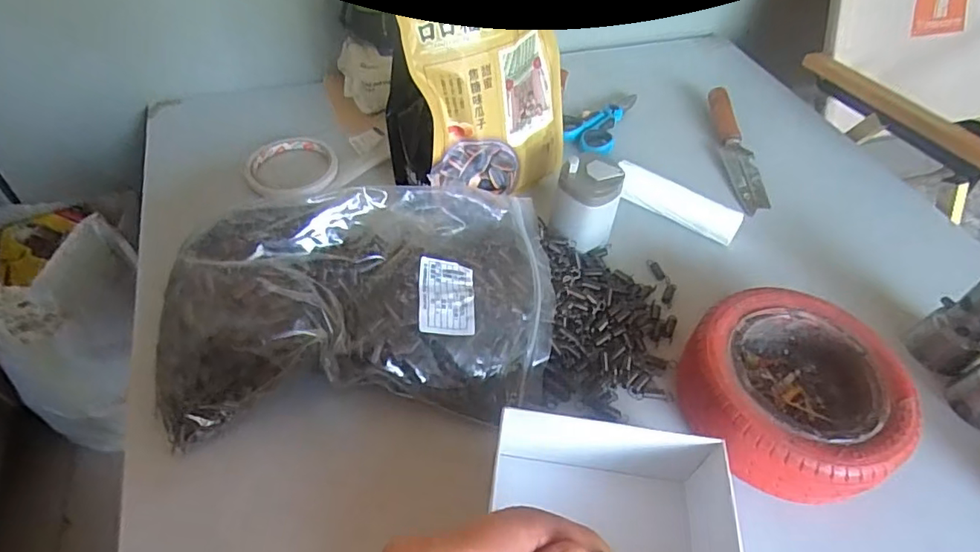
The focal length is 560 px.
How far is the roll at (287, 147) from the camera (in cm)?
57.4
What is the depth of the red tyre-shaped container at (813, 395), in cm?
41.3
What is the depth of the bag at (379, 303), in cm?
42.2
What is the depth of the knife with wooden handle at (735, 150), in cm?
64.7
